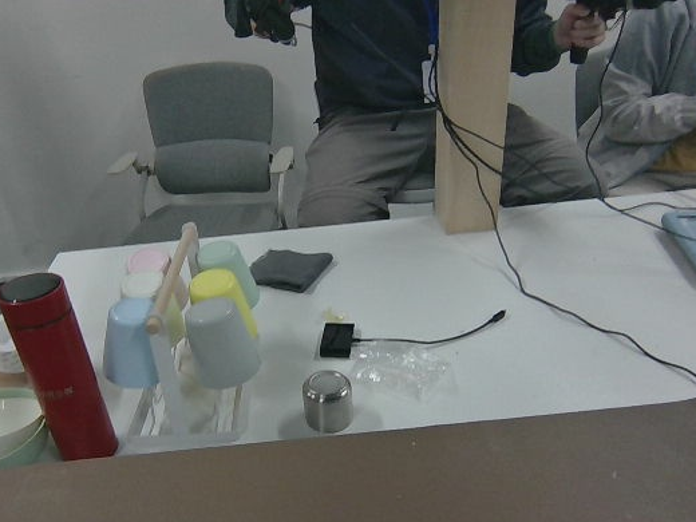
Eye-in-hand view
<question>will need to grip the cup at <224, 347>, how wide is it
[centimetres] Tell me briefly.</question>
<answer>The span of the cup at <224, 347> from edge to edge is 6.0 cm.</answer>
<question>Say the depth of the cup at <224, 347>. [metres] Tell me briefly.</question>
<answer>The cup at <224, 347> is at a depth of 0.624 m.</answer>
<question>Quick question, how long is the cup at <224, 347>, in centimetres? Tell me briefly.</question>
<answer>The overall length of the cup at <224, 347> works out to 9.4 cm.</answer>
